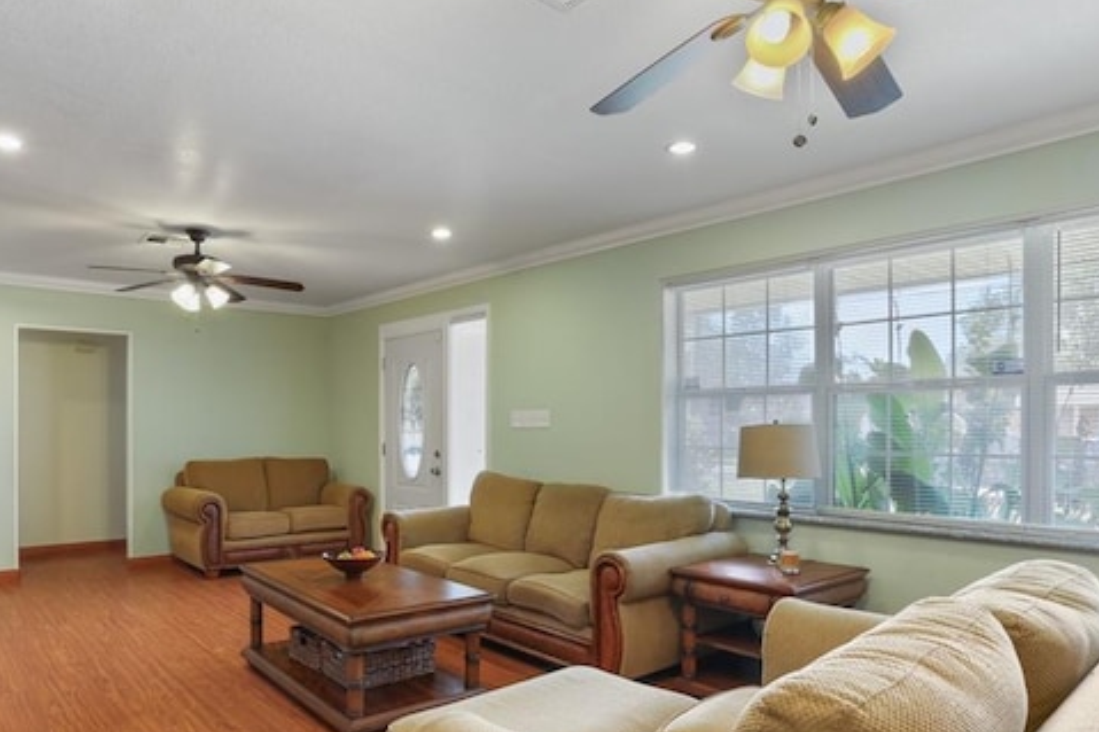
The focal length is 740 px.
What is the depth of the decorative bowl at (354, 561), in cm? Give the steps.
Endpoints: (327, 563), (379, 555)
Actual size: about 24.7 cm
Size in the image = sqrt((379 - 327)^2 + (563 - 555)^2) = 53 px
Depth = focal length * actual size / size in the image = 740 * 24.7 / 53 = 344.9 cm
